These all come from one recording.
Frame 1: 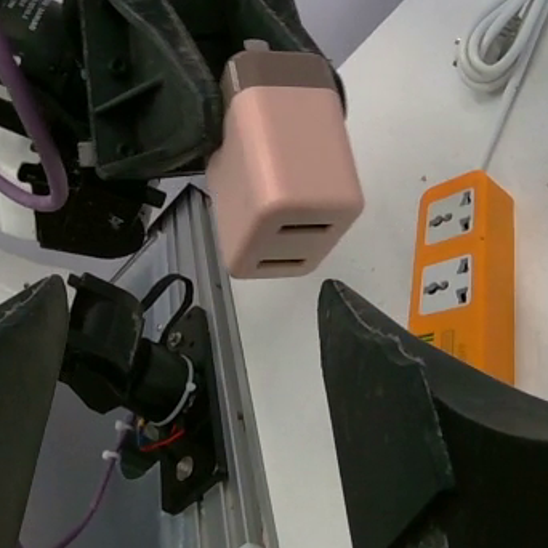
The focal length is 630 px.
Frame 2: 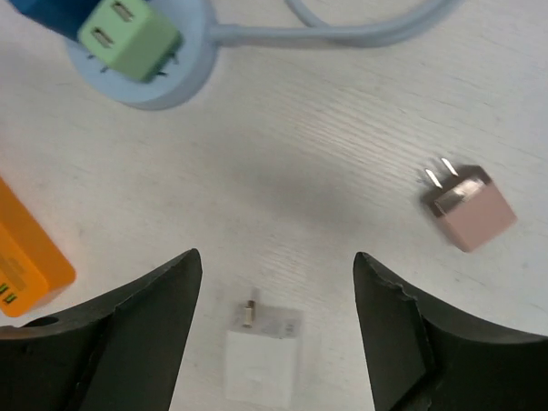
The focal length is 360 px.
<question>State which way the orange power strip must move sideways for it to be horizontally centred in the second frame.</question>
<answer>right</answer>
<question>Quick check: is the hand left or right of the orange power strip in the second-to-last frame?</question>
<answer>left</answer>
